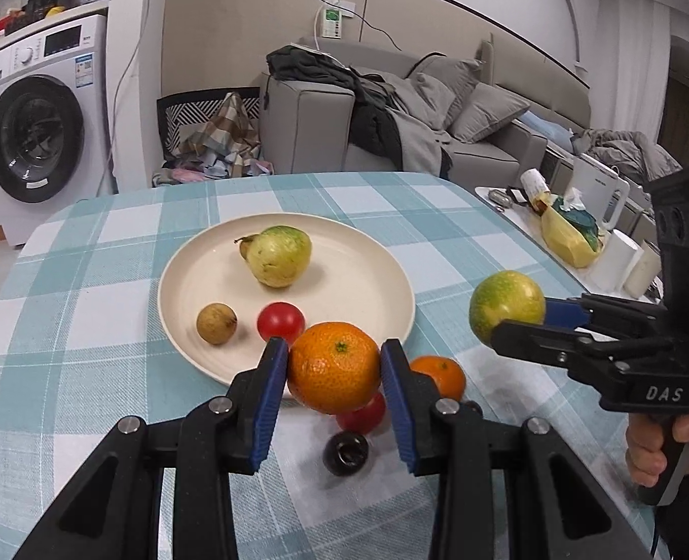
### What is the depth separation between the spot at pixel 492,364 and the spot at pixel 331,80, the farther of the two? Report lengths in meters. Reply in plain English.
Just about 0.606 m.

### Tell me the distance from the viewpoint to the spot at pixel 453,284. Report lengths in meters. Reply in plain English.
0.302 m from the camera.

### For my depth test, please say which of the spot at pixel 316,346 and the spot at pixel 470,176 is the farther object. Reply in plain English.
Farther: the spot at pixel 470,176

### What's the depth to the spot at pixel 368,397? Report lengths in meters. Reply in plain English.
I'd estimate 0.119 m.

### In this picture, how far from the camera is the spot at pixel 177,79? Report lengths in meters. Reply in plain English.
The camera is 1.114 m from the spot at pixel 177,79.

